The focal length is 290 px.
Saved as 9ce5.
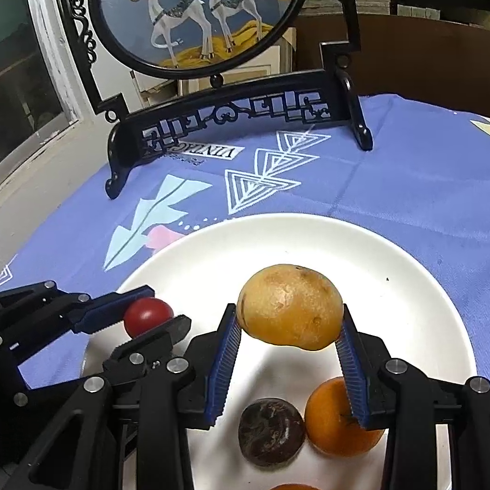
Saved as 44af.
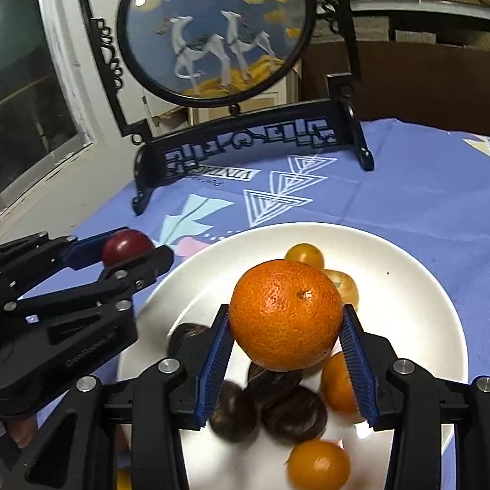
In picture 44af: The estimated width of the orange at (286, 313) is 4.4 cm.
